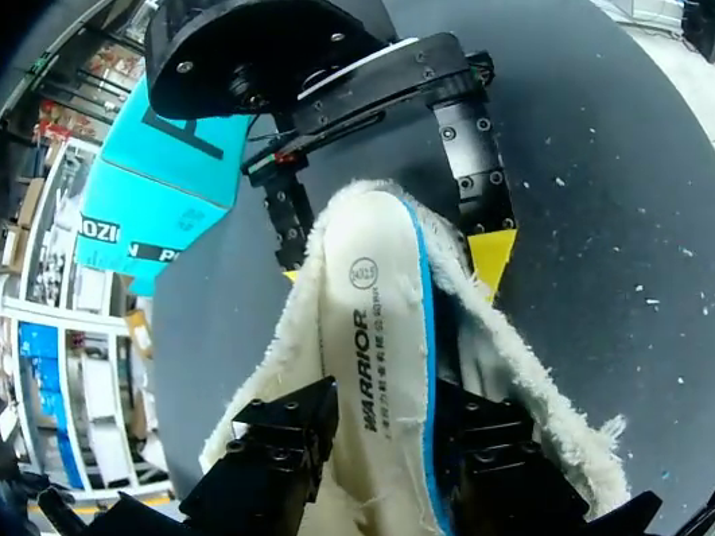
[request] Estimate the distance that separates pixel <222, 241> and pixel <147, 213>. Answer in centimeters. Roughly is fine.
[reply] Close to 9 cm.
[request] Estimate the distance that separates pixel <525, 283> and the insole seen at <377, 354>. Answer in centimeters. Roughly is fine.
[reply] Close to 8 cm.
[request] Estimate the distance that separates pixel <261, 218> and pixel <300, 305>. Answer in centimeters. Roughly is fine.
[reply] Close to 12 cm.
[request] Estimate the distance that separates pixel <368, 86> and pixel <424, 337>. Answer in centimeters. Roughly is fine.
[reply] Close to 10 cm.
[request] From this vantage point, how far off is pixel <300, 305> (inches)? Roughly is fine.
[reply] Roughly 5 in.
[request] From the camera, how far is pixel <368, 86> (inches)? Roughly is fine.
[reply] It's roughly 4 in from the lens.
